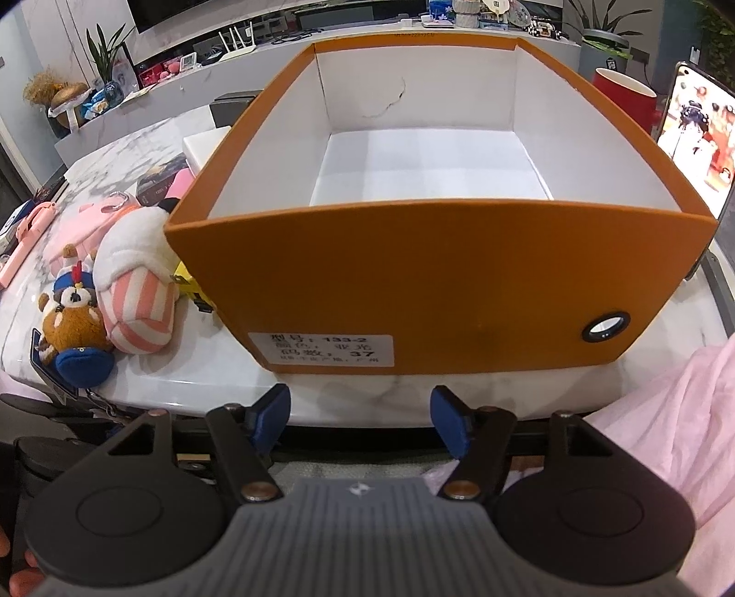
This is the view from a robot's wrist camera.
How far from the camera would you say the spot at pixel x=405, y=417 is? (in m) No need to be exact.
0.18 m.
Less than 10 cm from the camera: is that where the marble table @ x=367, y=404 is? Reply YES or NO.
NO.
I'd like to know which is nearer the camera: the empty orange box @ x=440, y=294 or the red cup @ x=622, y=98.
The empty orange box.
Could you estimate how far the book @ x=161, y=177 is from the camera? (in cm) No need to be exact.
33 cm.
